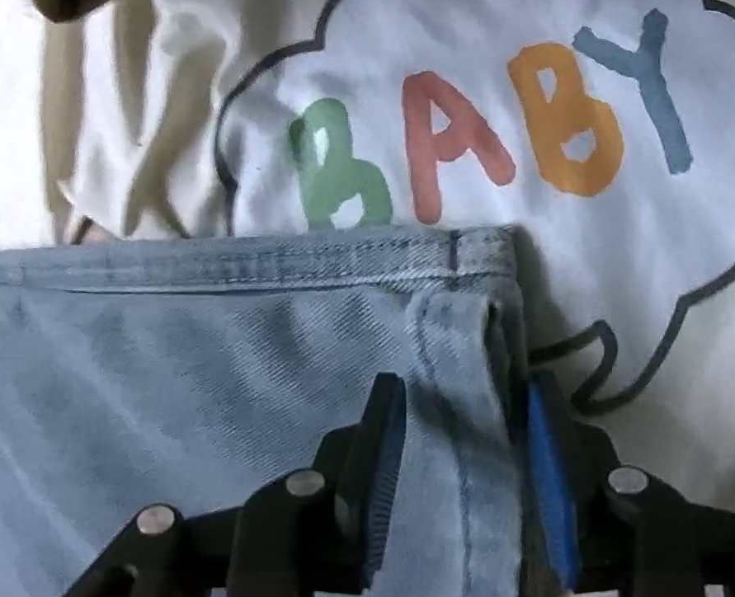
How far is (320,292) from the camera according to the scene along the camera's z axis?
0.152 meters

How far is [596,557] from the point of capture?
0.066m

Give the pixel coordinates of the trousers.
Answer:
(131, 371)

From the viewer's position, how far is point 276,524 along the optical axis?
75 millimetres

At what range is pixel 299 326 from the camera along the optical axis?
15.5cm

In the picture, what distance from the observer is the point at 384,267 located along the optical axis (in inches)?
5.58

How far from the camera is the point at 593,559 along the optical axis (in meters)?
0.066

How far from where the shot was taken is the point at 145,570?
2.59 inches

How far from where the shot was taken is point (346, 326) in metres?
0.147
